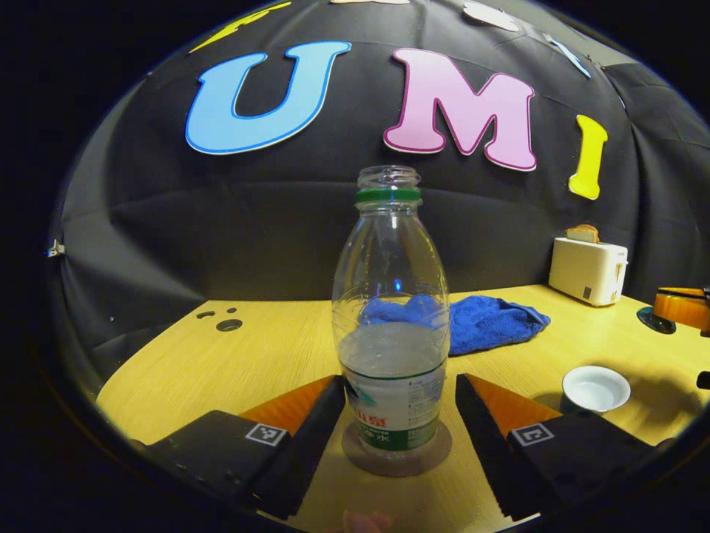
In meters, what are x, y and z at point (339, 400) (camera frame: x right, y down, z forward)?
(-0.014, 0.097, 0.133)

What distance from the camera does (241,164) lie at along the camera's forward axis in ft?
1.19

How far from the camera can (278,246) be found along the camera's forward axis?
0.45 metres

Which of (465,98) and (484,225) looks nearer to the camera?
(465,98)

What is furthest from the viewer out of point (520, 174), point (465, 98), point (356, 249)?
point (520, 174)

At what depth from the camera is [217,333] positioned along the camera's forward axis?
1.211 feet

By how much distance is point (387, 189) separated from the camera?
0.09m

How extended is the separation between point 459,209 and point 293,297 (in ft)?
1.33

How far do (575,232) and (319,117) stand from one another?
67.8 centimetres

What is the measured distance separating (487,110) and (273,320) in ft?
2.10

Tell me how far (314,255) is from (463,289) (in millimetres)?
348

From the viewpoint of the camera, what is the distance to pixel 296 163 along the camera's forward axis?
1.226ft

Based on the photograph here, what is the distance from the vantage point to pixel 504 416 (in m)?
0.07

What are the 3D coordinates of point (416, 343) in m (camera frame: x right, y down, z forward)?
(0.026, 0.038, 0.097)

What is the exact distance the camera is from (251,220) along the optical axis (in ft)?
1.38

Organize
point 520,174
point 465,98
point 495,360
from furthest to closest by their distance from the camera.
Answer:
point 520,174 > point 465,98 > point 495,360

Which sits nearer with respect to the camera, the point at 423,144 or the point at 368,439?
the point at 368,439

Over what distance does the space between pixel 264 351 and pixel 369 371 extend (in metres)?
0.28

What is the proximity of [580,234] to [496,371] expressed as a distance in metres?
0.51

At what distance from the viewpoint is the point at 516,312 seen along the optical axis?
12.13 inches

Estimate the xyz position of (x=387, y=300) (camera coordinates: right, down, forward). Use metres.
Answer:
(0.013, 0.016, 0.097)

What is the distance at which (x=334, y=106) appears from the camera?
1.079 ft

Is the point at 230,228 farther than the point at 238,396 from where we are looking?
Yes
